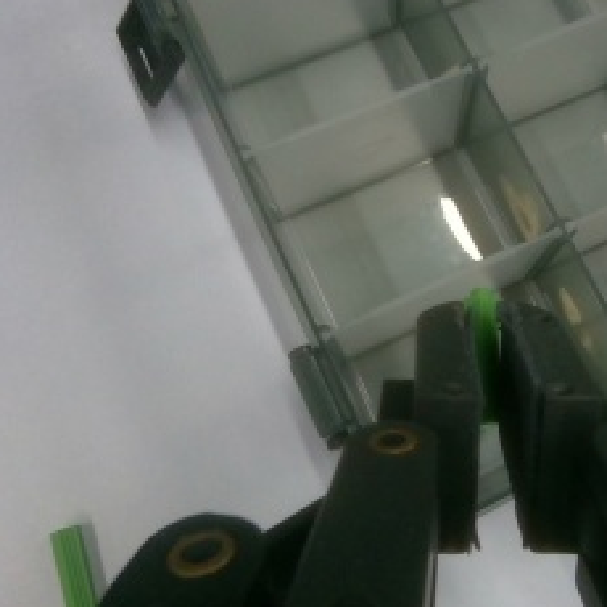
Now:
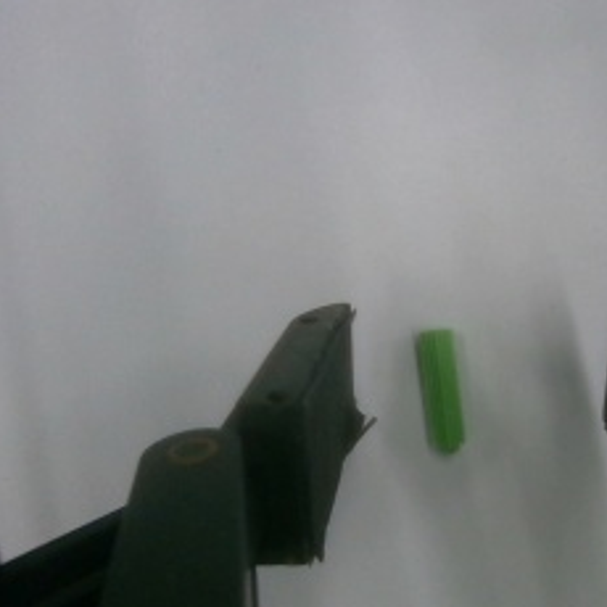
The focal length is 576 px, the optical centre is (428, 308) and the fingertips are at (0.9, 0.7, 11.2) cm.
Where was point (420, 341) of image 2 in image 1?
[54, 540]
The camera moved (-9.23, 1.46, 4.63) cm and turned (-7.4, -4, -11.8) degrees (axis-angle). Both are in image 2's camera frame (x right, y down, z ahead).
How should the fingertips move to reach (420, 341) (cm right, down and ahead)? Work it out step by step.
In image 1: (54, 540)
Lens distortion: small
Corrected for the turn = (54, 540) rotated by (7.4, 4, 11.8) degrees = (91, 380)
Disparity in x = 91 - 420 = -329 px
Pixels from centre = 91 - 428 = -337 px
Depth = (focal length * move right - pixels from centre * move ahead) / disparity = (576 * (-9.23) - (-337) * 4.63) / (-329) = (-5316.48 - (-1560.31)) / (-329) = -3756.17 / (-329) = 11.4 cm
Right of the camera = (x - centre x) * depth / focal length = (420 - 428) * 11.4 / 576 = -0.2 cm
Down from the camera = (y - centre y) * depth / focal length = (341 - 308) * 11.4 / 576 = 0.7 cm
From the fingertips = (right, down, depth) - fingertips = (-0.2, 0.7, 11.4) - (0.9, 0.7, 11.2) = (-1.1, 0.0, 0.2) cm
Between the fingers? yes
